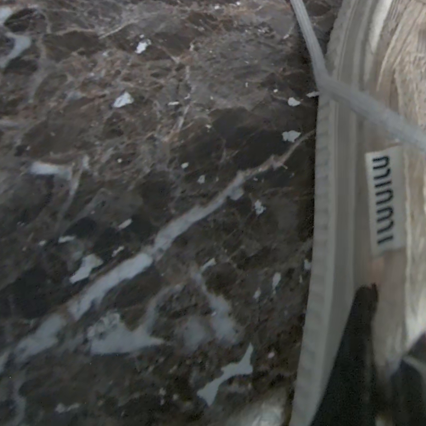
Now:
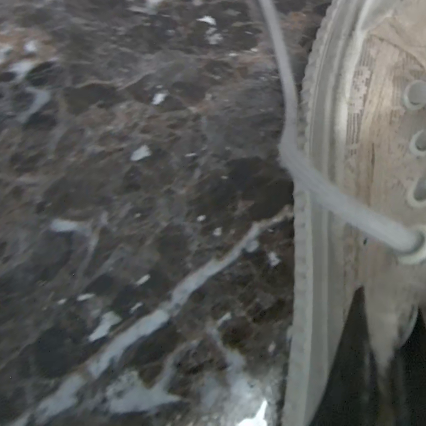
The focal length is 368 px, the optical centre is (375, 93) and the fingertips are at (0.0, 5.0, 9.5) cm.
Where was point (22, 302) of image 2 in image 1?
[1, 242]
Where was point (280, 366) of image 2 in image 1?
[266, 313]
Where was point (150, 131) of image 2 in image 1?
[132, 79]
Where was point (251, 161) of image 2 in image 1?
[236, 111]
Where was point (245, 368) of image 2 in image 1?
[230, 314]
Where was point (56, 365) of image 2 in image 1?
[37, 305]
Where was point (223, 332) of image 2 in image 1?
[207, 277]
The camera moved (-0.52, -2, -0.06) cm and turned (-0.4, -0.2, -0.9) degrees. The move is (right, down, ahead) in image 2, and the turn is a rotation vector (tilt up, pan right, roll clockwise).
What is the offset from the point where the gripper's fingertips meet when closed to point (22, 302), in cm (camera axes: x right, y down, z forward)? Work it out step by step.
Match in image 1: (1, 242)
Lens distortion: small
With the camera's turn undone = (1, 242) rotated by (0.4, 0.2, 0.9) degrees = (2, 233)
Parallax in y = 233 - 302 = -69 px
Pixels from centre = 233 - 93 = 140 px
Depth = (focal length × move down - pixels from centre × move ahead) / parallax = (368 × (-2) - 140 × (-0.06)) / (-69) = (-736 - (-8.4)) / (-69) = -727.6 / (-69) = 10.5 cm
Right of the camera ≈ -10.1 cm
Down from the camera ≈ 5.6 cm
From the fingertips = (right, down, depth) - fingertips = (-10.1, 5.6, 10.5) - (0.0, 5.0, 9.5) = (-10.1, 0.6, 1.0) cm
Between the fingers? no
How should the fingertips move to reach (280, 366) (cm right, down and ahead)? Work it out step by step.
Match in image 1: (266, 313)
Lens distortion: small
With the camera's turn undone = (266, 313) rotated by (0.4, 0.2, 0.9) degrees = (264, 308)
Parallax in y = 308 - 366 = -58 px
Pixels from centre = 308 - 93 = 215 px
Depth = (focal length × move down - pixels from centre × move ahead) / parallax = (368 × (-2) - 215 × (-0.06)) / (-58) = (-736 - (-12.9)) / (-58) = -723.1 / (-58) = 12.5 cm
Right of the camera ≈ -3.2 cm
Down from the camera ≈ 8.7 cm
From the fingertips = (right, down, depth) - fingertips = (-3.2, 8.7, 12.5) - (0.0, 5.0, 9.5) = (-3.2, 3.7, 3.0) cm
Between the fingers? no
